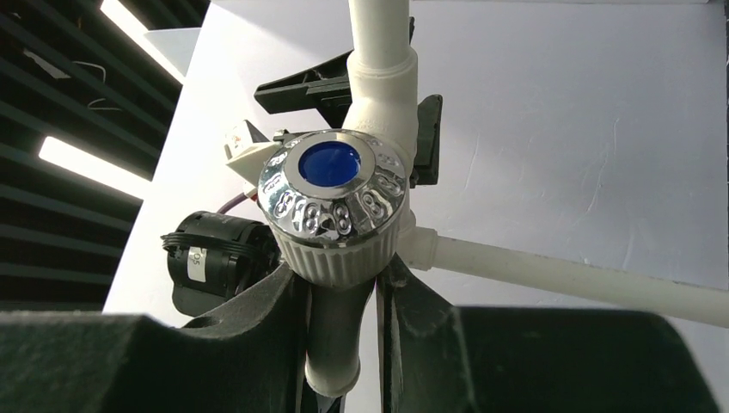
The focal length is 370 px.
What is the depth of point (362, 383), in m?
0.54
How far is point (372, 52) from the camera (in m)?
0.16
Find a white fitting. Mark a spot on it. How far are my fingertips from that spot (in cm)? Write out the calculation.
Where the fingertips would meet: at (345, 254), depth ~ 14.9 cm
White fitting: at (666, 297), depth ~ 24.2 cm
Ahead = object depth - fingertip depth = 24.2 - 14.9 = 9.3 cm
Right of the fingertips ~ 20.6 cm
Down from the fingertips ~ 3.9 cm
Straight-line distance = sqrt(ahead**2 + right**2 + down**2) = sqrt(9.3**2 + 20.6**2 + 3.9**2) = 22.9 cm
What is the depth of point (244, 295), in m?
0.09
